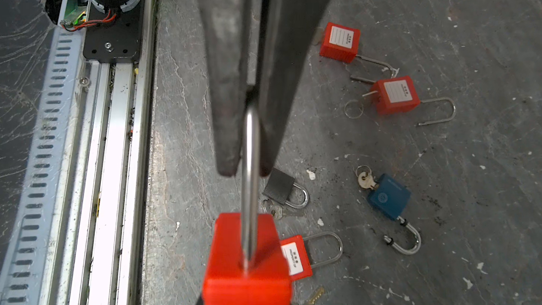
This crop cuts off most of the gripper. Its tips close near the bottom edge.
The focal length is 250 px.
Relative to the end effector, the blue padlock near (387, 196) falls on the right.
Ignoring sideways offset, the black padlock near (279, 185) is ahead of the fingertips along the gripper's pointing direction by 0.18 m.
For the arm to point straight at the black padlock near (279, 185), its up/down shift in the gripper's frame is 0.07 m down.
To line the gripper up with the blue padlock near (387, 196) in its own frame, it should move 0.16 m right and 0.08 m down.
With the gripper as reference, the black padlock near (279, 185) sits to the right.
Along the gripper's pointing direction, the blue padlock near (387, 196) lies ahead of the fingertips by 0.17 m.
